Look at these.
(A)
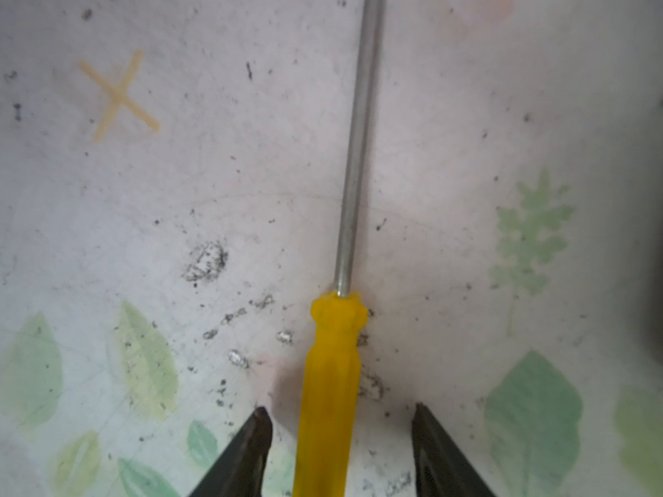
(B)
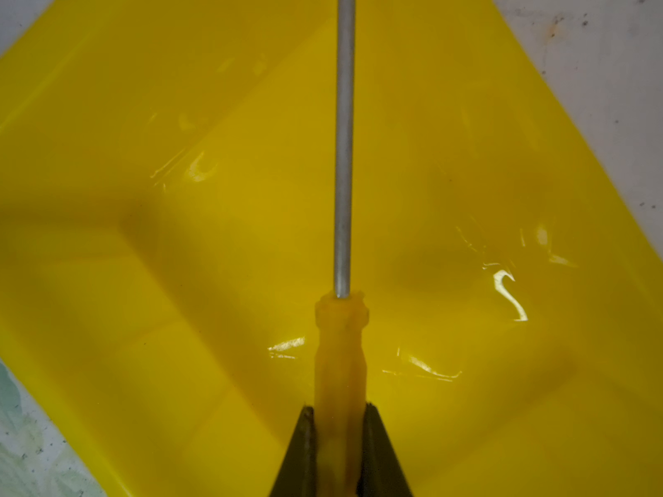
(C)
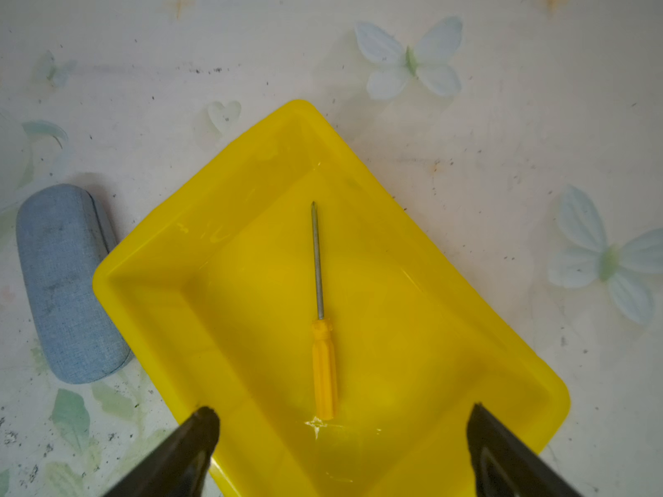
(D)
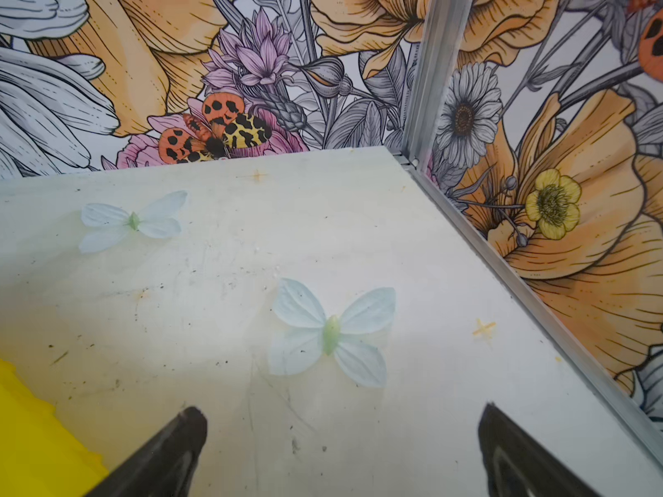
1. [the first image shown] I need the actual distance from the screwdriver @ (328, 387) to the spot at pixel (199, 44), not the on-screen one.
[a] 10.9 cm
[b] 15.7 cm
[a] 10.9 cm
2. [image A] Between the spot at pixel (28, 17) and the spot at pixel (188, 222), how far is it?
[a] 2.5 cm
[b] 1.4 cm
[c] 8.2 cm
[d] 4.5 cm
[c] 8.2 cm
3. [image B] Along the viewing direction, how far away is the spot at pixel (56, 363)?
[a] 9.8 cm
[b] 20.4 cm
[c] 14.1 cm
[a] 9.8 cm
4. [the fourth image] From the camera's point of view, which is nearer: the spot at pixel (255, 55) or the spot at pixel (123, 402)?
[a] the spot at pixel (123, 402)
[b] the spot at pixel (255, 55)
[a] the spot at pixel (123, 402)
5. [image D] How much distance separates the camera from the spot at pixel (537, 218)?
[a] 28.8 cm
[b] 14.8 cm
[a] 28.8 cm
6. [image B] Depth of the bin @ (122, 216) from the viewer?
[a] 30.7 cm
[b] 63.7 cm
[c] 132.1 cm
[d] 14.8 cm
[d] 14.8 cm
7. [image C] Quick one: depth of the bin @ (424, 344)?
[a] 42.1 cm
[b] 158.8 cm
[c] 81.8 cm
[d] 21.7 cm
[d] 21.7 cm
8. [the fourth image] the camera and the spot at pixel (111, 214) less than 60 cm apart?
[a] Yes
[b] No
[a] Yes
